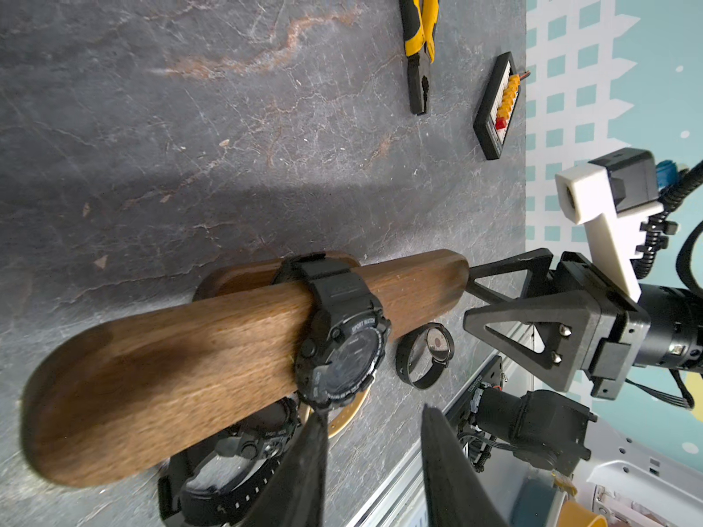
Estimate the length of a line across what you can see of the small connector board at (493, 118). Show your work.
Real size ≈ 14.6 cm
Edges: (483, 150), (513, 63)
Apparent size = √((513 - 483)² + (150 - 63)²) = 92 px
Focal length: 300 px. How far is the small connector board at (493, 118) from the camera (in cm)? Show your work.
Depth = focal length × real size / apparent size = 300 × 14.6 / 92 = 47.6 cm
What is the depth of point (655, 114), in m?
0.494
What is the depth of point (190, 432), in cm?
10.6
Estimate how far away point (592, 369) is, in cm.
19.7
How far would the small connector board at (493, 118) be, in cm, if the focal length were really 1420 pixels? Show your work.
Depth = focal length × real size / apparent size = 1420 × 14.6 / 92 = 225.3 cm
